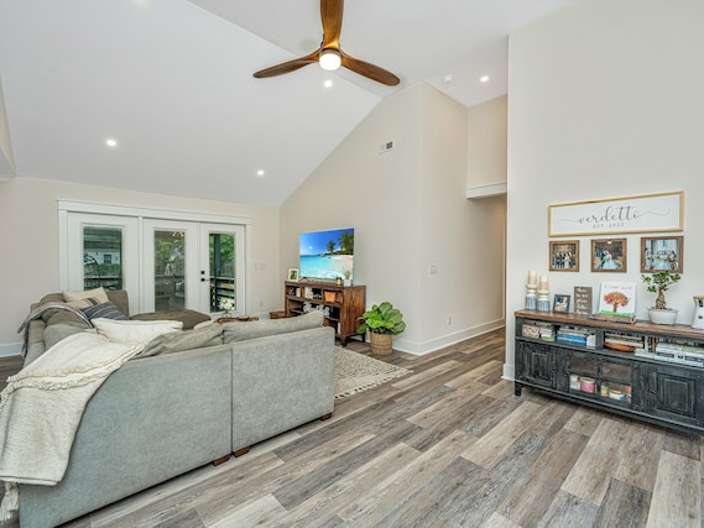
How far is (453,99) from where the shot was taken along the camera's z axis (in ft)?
15.6

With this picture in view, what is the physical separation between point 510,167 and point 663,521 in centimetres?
292

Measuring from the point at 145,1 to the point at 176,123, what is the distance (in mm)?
1423

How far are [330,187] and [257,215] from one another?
1.82 meters

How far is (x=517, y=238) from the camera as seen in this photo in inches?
136

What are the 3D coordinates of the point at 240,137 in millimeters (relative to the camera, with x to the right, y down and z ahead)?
(-1612, -1817, 4686)

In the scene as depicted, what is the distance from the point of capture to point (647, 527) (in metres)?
1.62

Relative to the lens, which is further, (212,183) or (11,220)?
(212,183)

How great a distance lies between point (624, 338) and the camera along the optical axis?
2.64 meters

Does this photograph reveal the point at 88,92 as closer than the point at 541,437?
No

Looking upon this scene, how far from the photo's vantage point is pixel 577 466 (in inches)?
81.8

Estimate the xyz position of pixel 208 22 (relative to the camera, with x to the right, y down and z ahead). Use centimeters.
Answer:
(-143, -239, 322)

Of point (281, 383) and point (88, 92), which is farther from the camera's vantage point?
point (88, 92)

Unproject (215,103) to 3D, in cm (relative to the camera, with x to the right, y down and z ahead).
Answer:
(-170, -200, 404)

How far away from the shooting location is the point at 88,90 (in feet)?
11.3

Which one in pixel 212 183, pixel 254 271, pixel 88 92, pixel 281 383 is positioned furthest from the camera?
pixel 254 271

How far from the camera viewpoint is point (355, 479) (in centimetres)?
192

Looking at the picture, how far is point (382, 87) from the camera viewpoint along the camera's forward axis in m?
4.45

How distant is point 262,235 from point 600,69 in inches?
217

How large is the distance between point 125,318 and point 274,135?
3.12 m

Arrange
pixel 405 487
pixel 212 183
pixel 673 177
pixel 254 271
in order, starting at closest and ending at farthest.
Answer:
pixel 405 487, pixel 673 177, pixel 212 183, pixel 254 271

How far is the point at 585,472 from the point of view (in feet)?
6.62

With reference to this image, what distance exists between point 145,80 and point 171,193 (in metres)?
2.15
